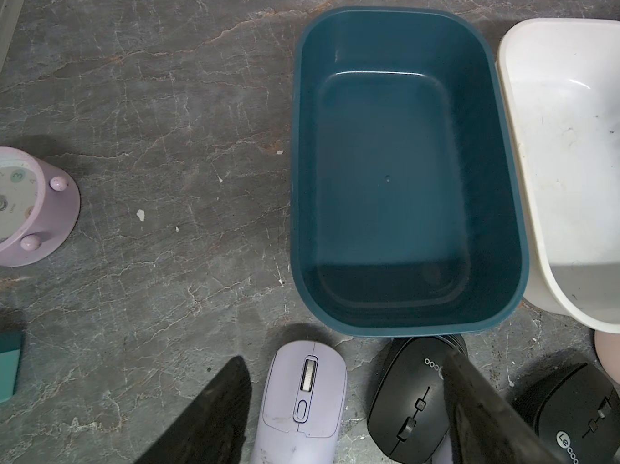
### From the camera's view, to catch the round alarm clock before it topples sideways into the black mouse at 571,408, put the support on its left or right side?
right

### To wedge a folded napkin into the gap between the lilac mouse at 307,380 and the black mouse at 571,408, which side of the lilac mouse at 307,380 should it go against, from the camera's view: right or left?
right

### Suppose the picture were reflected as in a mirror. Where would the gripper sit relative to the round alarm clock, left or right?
left

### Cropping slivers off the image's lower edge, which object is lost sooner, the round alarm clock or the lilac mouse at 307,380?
the lilac mouse

